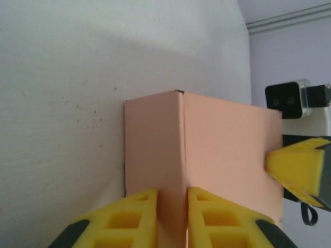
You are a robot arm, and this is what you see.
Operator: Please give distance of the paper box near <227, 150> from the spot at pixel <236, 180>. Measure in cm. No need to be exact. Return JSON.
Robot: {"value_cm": 2}
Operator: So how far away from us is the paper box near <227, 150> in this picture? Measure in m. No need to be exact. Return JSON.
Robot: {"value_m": 0.11}
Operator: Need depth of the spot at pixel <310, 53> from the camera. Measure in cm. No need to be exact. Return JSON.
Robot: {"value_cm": 63}
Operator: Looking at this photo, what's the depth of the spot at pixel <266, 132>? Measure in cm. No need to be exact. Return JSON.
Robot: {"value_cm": 16}
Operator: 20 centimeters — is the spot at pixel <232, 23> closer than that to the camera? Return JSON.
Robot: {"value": false}
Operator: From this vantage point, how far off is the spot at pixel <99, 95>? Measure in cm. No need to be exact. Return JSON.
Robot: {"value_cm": 10}
